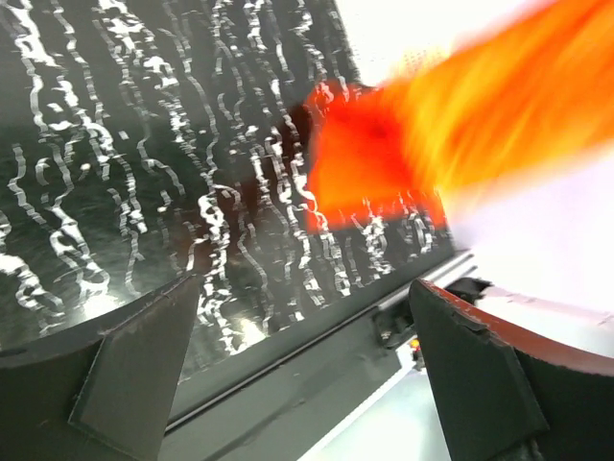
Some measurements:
closer to camera: the surface at (456, 359) or the surface at (261, 111)? Answer: surface at (456, 359)
Could you estimate how far the surface at (57, 29) is from the camera (centimeters)? Answer: 40.9
Between the surface at (81, 102) and the surface at (291, 41), what's closest to the camera? Answer: surface at (81, 102)
How far away does the surface at (304, 269) sit from the point where this was shot (centimeters)? Answer: 56.4
